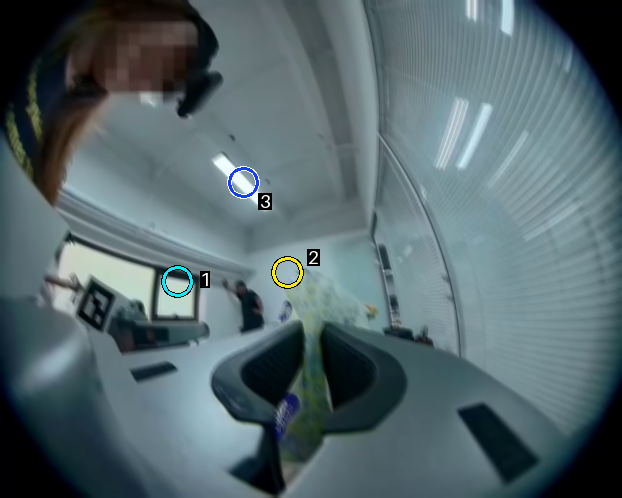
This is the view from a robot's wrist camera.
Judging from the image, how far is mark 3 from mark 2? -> About 202 centimetres
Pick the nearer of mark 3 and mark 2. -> Mark 3
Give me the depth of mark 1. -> About 213 centimetres
